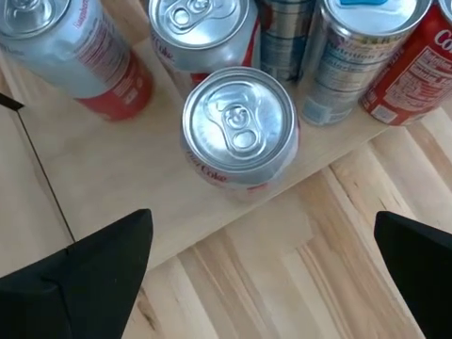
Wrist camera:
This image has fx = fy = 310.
If the wrist camera were rolled a half turn about its viewing axis before the shot, which side of the Spindrift can at (362, 28) would the Coke can at (240, 119) appear on, left or right?
Answer:
right
With the least rotation, the arm should get the Spindrift can at (362, 28) off the edge of the image. Should the camera yaw right or left?
Answer:
left
